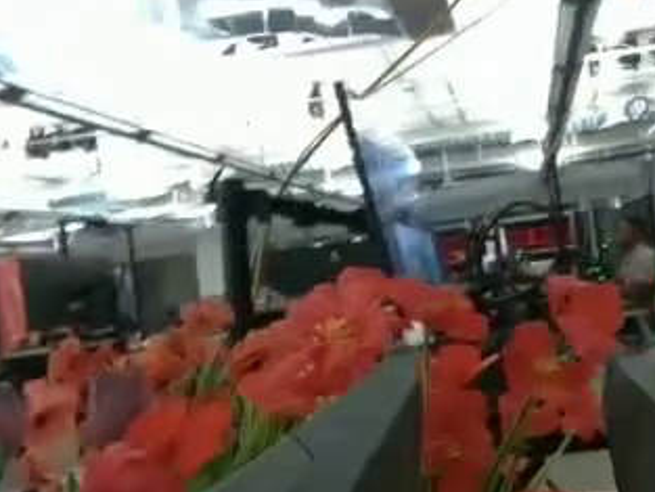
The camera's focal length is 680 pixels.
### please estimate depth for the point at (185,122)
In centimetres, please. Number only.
474

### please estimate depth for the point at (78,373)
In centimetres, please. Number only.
55

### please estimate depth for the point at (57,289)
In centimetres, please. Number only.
423

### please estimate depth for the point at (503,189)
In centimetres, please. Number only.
480

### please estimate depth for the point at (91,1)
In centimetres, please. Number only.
383

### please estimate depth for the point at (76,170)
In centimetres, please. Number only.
513

